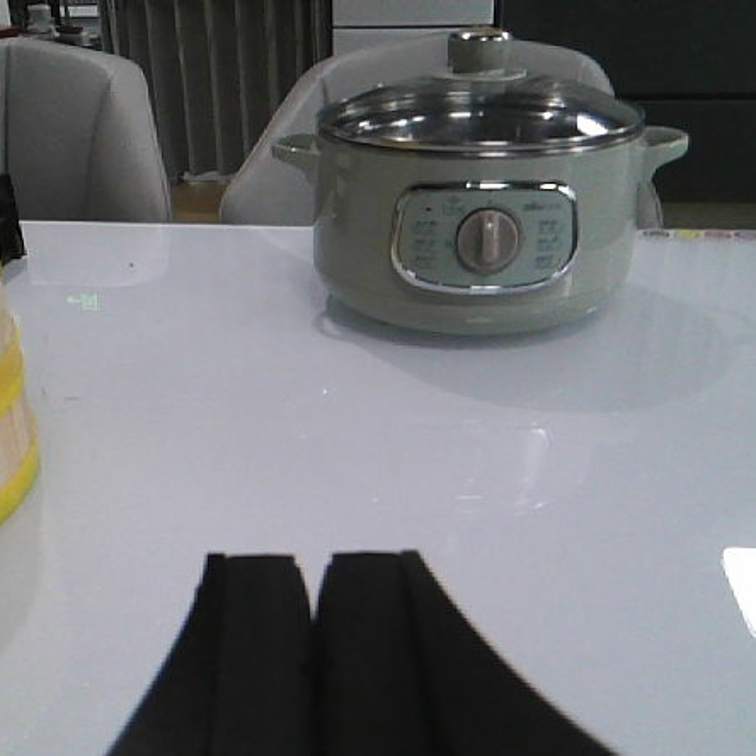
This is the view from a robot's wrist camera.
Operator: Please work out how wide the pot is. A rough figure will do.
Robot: About 258 mm.
